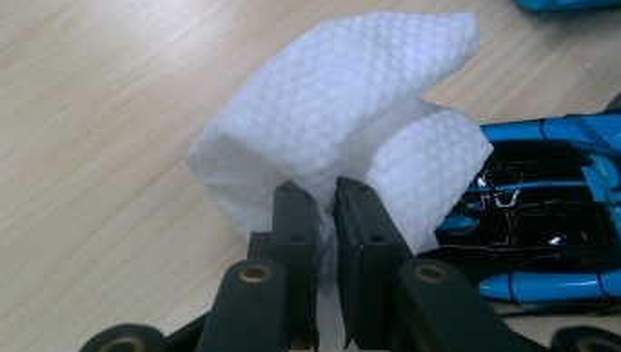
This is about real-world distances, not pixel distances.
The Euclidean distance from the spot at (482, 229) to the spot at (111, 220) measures 5.4in.
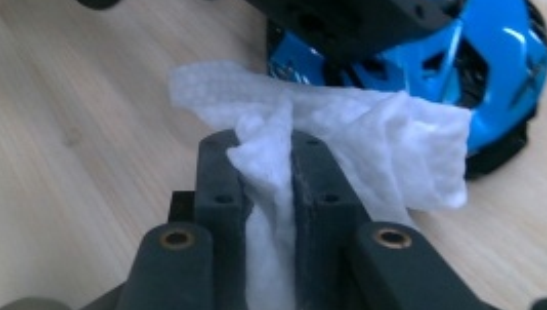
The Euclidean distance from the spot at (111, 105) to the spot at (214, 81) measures 1.6in.
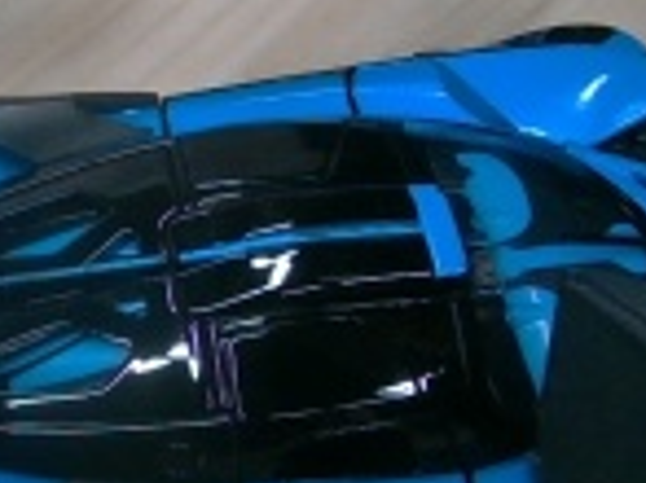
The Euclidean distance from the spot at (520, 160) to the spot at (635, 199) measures 0.7in.
